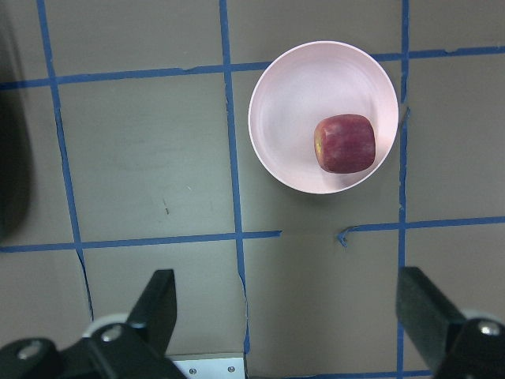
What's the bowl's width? 19.5 centimeters
